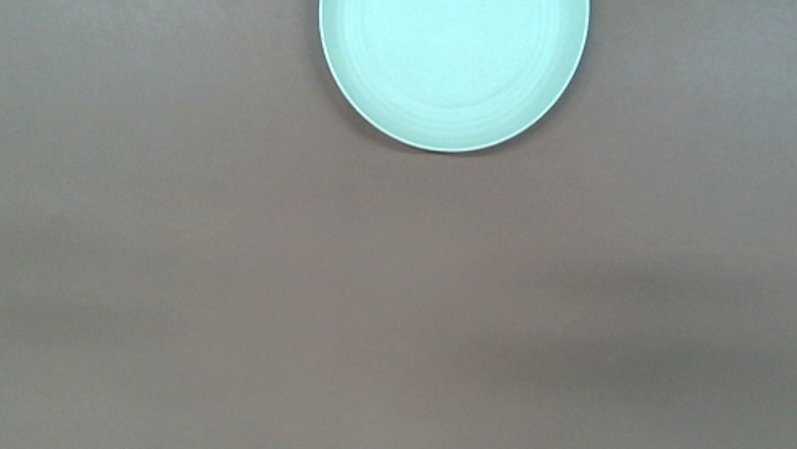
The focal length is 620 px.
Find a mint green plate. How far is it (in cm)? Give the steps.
Location: (454, 8)
Endpoints: (319, 11), (589, 11)
Apparent size = 589 - 319 = 270 px
Physical size: about 22.8 cm
Distance = focal length * physical size / apparent size = 620 * 22.8 / 270 = 52.4 cm
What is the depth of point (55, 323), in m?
0.608
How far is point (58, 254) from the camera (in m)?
0.593
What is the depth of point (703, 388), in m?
0.595
